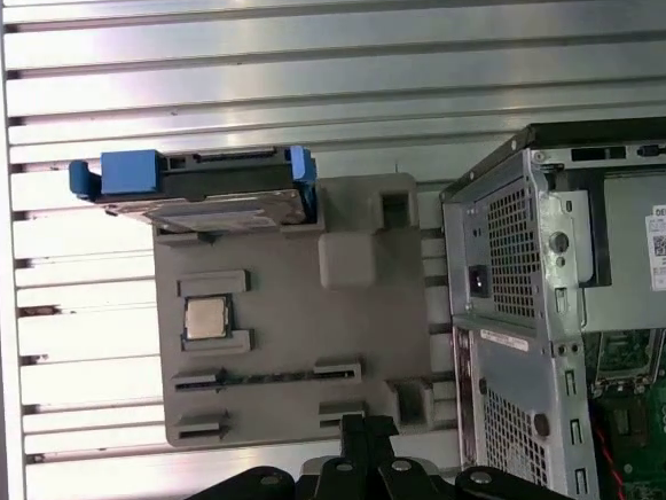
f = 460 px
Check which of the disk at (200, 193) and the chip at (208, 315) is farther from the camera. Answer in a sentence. The more distant is the chip.
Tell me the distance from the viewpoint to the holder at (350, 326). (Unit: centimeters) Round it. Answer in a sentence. That's 37 cm.
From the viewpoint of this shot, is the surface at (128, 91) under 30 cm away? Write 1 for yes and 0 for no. 0
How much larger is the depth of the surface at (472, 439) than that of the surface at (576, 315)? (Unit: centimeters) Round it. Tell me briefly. by 12 cm
